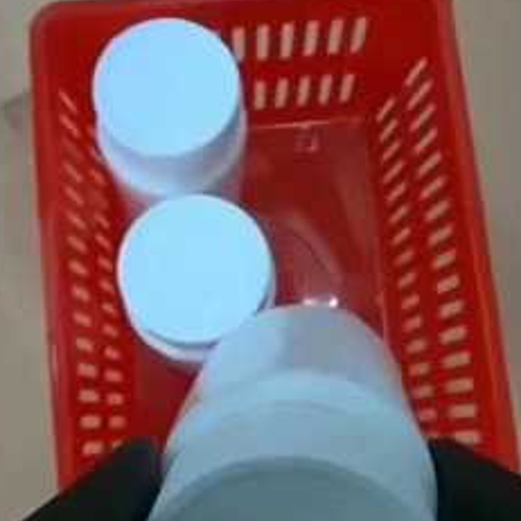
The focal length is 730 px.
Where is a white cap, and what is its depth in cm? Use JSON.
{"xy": [192, 267], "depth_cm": 16.9}
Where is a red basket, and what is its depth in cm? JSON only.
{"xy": [359, 186], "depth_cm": 24.6}
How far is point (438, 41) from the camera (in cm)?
19.6
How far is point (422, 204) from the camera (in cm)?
21.3
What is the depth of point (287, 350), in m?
0.11
